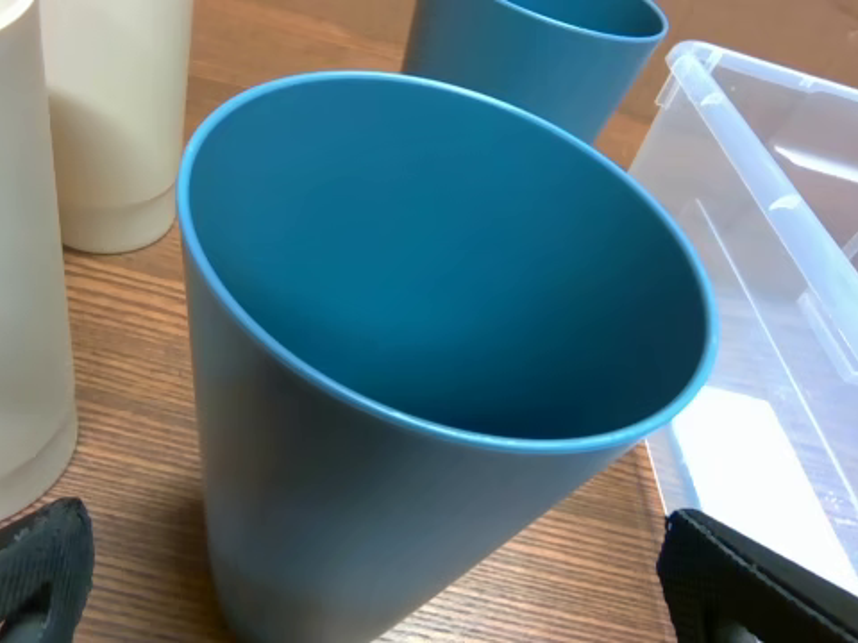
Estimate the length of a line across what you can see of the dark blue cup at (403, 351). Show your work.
Physical size ≈ 8.4 cm
Endpoints: (194, 371), (714, 323)
Apparent size = √((714 - 194)² + (371 - 323)²) = 522 px
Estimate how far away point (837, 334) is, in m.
0.188
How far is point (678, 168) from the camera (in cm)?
29.8
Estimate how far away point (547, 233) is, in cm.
13.3
